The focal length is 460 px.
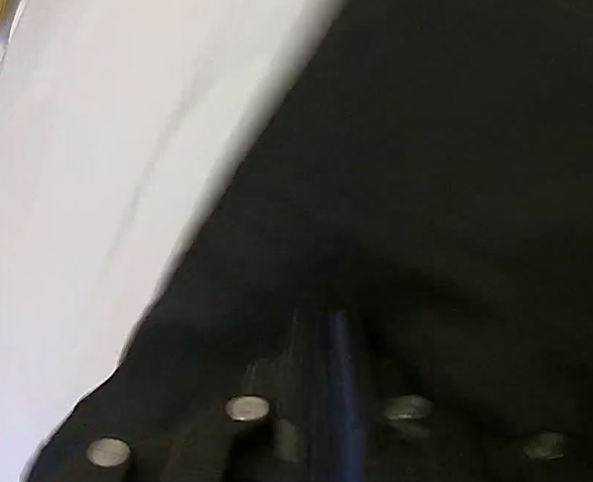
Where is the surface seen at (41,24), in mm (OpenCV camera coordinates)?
(-511, -411, 721)

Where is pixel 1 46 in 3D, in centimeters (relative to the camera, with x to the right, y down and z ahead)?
(-86.7, -53.8, 102.7)

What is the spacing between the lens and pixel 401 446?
76 mm

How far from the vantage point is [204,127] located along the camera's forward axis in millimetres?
261

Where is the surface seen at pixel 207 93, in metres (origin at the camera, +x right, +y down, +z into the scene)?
(-0.055, -0.089, 0.266)

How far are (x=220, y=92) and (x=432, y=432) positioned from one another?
0.227 meters

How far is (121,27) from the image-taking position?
1.311ft

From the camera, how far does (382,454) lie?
0.074m

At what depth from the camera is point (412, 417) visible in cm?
8.1

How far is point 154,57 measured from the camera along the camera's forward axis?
329 millimetres

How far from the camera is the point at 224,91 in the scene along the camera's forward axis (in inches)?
9.97

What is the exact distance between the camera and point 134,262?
11.58 inches

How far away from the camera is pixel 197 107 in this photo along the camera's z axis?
0.270m
